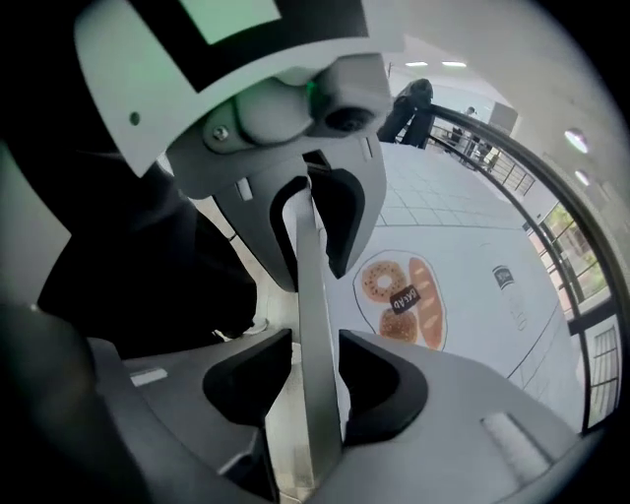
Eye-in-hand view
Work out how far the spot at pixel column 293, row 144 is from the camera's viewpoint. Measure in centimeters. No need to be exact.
7
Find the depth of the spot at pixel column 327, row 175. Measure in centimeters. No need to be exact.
10
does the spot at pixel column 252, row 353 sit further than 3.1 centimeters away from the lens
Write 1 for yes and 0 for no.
1
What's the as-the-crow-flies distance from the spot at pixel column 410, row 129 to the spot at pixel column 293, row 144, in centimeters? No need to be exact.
111
